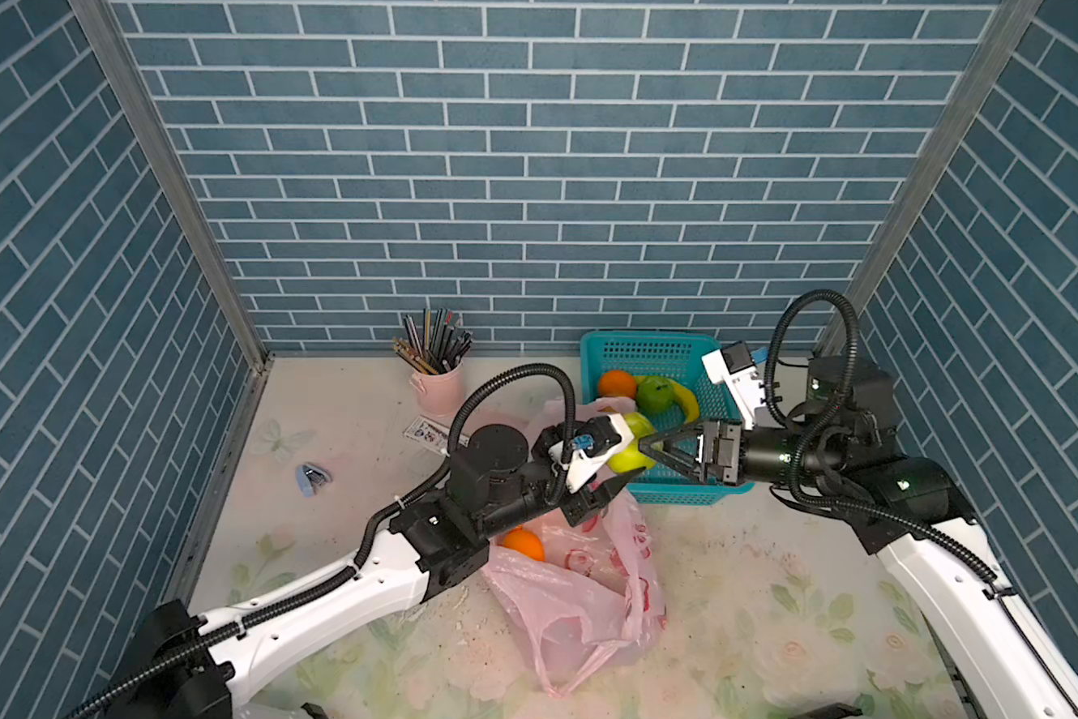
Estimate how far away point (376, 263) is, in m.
1.100
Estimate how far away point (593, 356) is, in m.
1.128
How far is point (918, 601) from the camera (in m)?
0.475
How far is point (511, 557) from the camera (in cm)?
79.0
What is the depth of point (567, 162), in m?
0.951
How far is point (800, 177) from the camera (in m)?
0.978
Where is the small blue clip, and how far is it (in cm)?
(310, 477), 102.2 cm
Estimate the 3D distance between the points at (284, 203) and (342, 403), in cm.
37.3
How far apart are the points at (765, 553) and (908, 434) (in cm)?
33.2
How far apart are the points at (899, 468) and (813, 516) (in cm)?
9.2
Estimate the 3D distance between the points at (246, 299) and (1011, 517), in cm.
130.7
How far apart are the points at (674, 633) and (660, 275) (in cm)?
63.3
